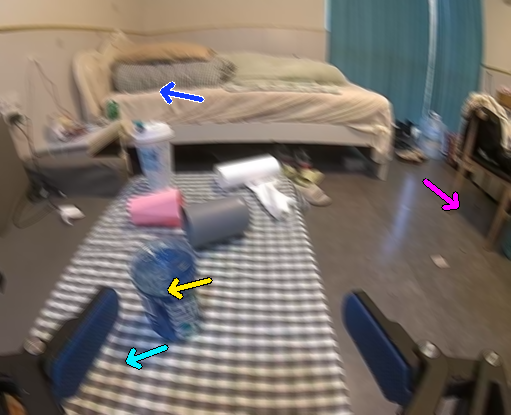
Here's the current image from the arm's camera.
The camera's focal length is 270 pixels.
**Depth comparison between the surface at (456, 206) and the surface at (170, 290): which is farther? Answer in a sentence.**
I think the surface at (456, 206).

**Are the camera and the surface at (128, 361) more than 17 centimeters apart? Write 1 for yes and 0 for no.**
1

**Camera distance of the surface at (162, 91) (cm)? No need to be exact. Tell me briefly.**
Around 160 centimeters.

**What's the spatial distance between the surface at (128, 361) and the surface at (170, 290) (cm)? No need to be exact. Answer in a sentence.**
They're about 11 centimeters apart.

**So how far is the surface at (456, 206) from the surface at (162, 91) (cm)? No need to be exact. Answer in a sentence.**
They're about 222 centimeters apart.

